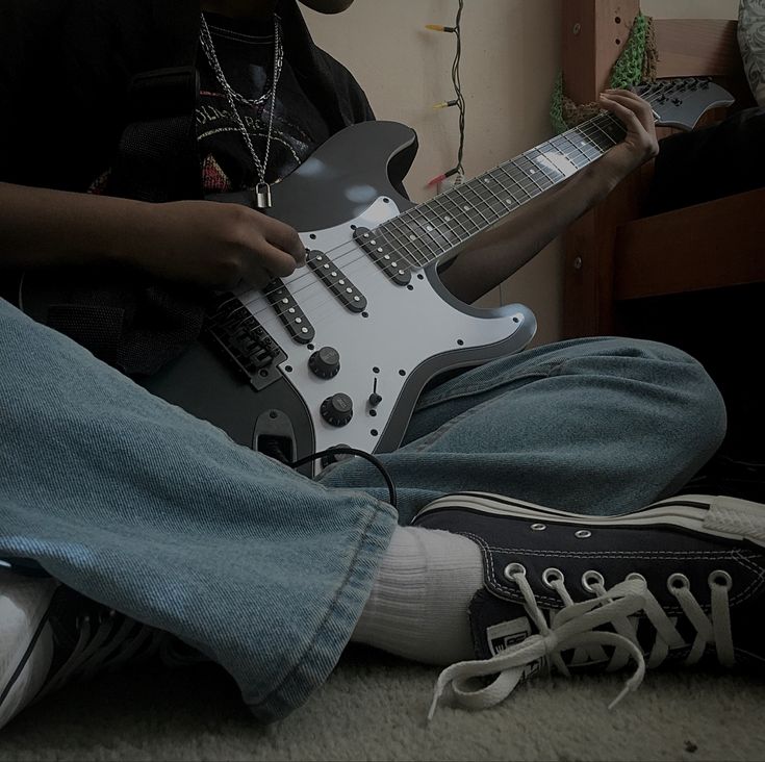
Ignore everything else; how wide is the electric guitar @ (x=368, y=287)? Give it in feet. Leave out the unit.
1.0

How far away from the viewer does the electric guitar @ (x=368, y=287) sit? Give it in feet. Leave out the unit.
4.5

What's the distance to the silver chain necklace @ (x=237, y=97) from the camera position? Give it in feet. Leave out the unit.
4.8

